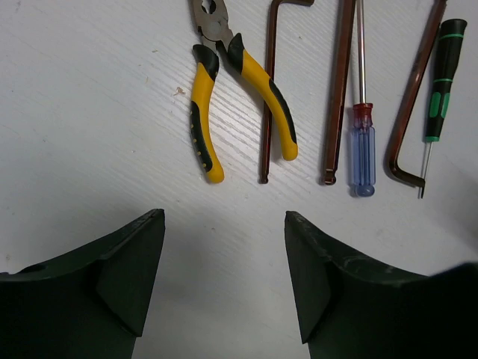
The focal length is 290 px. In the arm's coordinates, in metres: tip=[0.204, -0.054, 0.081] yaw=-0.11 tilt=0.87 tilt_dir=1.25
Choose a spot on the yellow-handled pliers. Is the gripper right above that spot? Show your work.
Yellow-handled pliers: at (213, 28)
Where the gripper would land: (203, 200)
Offset right in the picture ≈ 0.005 m
Offset up in the picture ≈ 0.122 m
Picture right, in the arm's axes = (cos(yaw), sin(yaw)) = (cos(-0.11), sin(-0.11)) = (0.994, -0.110)
Picture up, in the arm's axes = (-sin(yaw), cos(yaw)) = (0.110, 0.994)
Move = offset right * picture right + offset up * picture up = 0.005 * (0.994, -0.110) + 0.122 * (0.110, 0.994) = (0.018, 0.121) m
Goal = tip + move = (0.204, -0.054) + (0.018, 0.121) = (0.222, 0.067) m
Length of the move = sqrt(0.018^2 + 0.121^2) = 0.122 m
Lined up (within 0.02 m)? 0.122 >= 0.02, so no
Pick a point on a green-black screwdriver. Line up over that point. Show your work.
Green-black screwdriver: at (452, 30)
Where the gripper would land: (203, 200)
Offset right in the picture ≈ 0.200 m
Offset up in the picture ≈ 0.138 m
Picture right, in the arm's axes = (cos(yaw), sin(yaw)) = (cos(-0.11), sin(-0.11)) = (0.994, -0.110)
Picture up, in the arm's axes = (-sin(yaw), cos(yaw)) = (0.110, 0.994)
Move = offset right * picture right + offset up * picture up = 0.200 * (0.994, -0.110) + 0.138 * (0.110, 0.994) = (0.214, 0.115) m
Goal = tip + move = (0.204, -0.054) + (0.214, 0.115) = (0.418, 0.061) m
Length of the move = sqrt(0.214^2 + 0.115^2) = 0.243 m
Lined up before moving (within 0.02 m)? 0.243 >= 0.02, so no
